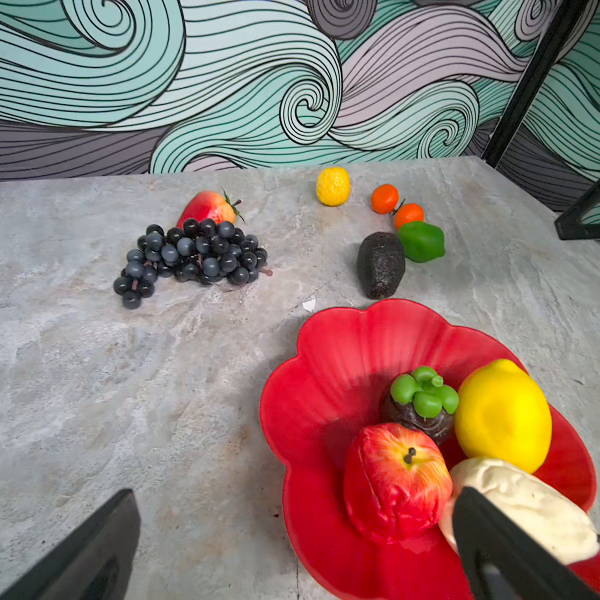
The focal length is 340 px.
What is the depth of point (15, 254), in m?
0.380
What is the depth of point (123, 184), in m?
0.497
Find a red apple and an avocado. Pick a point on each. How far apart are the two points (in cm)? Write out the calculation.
Red apple: pixel (397, 484), depth ~ 20.7 cm
Avocado: pixel (380, 263), depth ~ 39.1 cm
Offset in the image plane ~ 15.4 cm
Depth offset = 39.1 - 20.7 = 18.4 cm
Distance = sqrt(offset in the image plane**2 + depth offset**2) = sqrt(15.4**2 + 18.4**2) = 24.0 cm
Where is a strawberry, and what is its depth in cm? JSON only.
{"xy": [207, 205], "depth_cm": 41.0}
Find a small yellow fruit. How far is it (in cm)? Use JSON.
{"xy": [334, 178], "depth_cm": 50.5}
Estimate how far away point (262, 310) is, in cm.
37.8
